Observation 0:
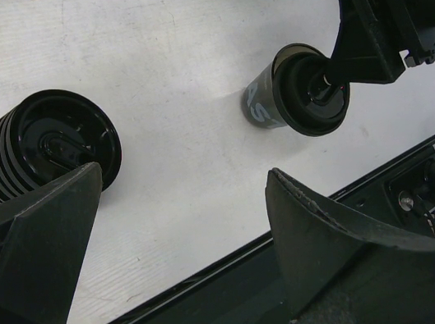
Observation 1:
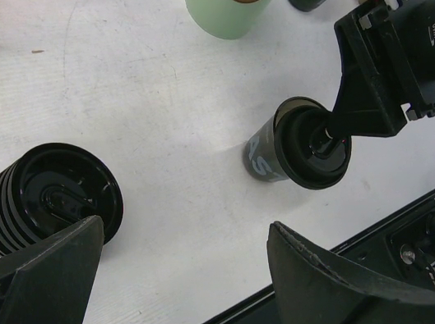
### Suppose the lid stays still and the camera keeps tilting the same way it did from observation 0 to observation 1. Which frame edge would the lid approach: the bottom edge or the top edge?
The bottom edge.

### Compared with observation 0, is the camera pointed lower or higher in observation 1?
Higher.

